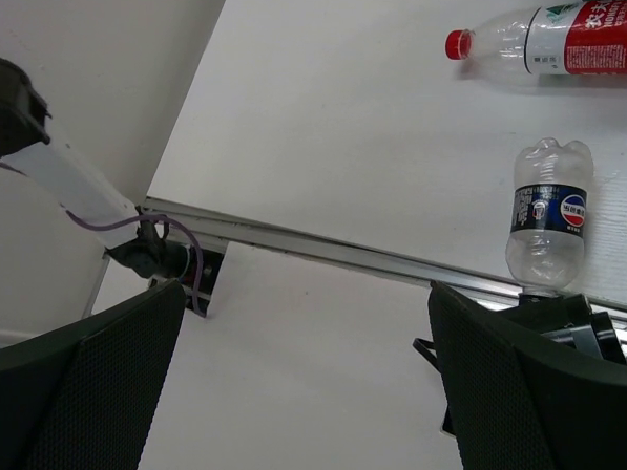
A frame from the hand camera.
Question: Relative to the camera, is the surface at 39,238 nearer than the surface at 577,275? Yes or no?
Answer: no

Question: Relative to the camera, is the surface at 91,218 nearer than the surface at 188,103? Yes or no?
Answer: yes

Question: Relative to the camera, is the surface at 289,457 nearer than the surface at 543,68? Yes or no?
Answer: no

